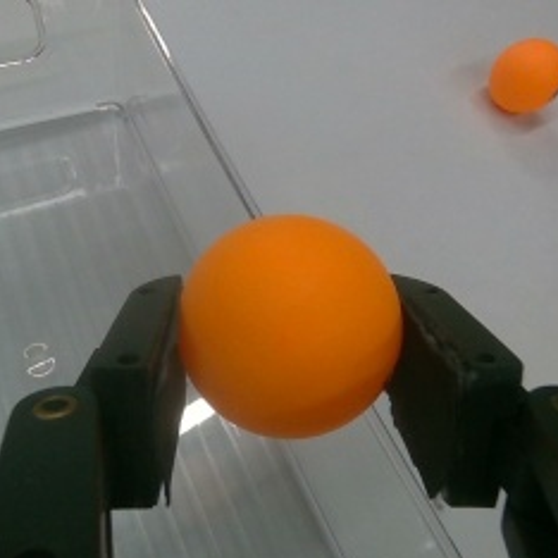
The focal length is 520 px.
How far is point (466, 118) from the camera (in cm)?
30.3
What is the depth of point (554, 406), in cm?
6.5
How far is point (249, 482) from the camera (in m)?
0.193
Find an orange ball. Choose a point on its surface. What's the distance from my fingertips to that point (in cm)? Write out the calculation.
Where the fingertips would meet: at (278, 320), depth ~ 11.4 cm
Orange ball: at (530, 65), depth ~ 28.2 cm
Forward = object depth - fingertip depth = 28.2 - 11.4 = 16.8 cm
Right of the fingertips ~ 15.3 cm
Down from the fingertips ~ -12.9 cm
Straight-line distance = sqrt(forward**2 + right**2 + down**2) = sqrt(16.8**2 + 15.3**2 + (-12.9)**2) = 26.1 cm
